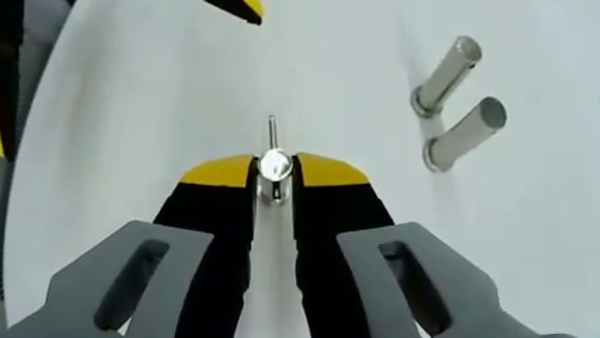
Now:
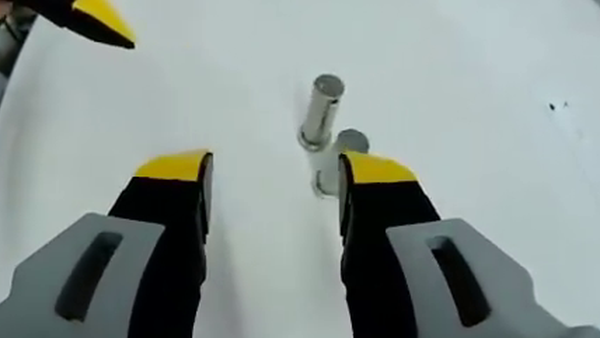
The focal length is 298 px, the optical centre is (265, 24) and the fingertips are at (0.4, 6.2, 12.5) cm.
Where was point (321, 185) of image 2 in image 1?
[433, 155]
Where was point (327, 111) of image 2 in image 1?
[459, 75]
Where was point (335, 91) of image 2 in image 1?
[474, 56]
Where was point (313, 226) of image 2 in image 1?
[419, 200]
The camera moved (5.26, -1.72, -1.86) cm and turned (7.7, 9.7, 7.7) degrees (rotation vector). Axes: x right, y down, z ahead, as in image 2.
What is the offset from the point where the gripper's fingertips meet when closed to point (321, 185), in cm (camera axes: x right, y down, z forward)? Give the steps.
Same point in image 1: (433, 155)
Lens distortion: too large to triangulate
Depth by eye ≈ 17.3 cm
Right of the camera ≈ 3.7 cm
Down from the camera ≈ 10.6 cm
Offset = (right, down, depth) - fingertips = (3.7, 10.6, 17.3) - (0.4, 6.2, 12.5) = (3.3, 4.4, 4.8) cm
Would the fingertips close on that exact spot? no
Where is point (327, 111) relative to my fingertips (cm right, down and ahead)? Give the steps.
Same point in image 1: (459, 75)
Lens distortion: too large to triangulate
Depth by eye ≈ 17.7 cm
Right of the camera ≈ 3.8 cm
Down from the camera ≈ 5.4 cm
Offset = (right, down, depth) - fingertips = (3.8, 5.4, 17.7) - (0.4, 6.2, 12.5) = (3.4, -0.8, 5.2) cm
Would the fingertips close on that exact spot? no
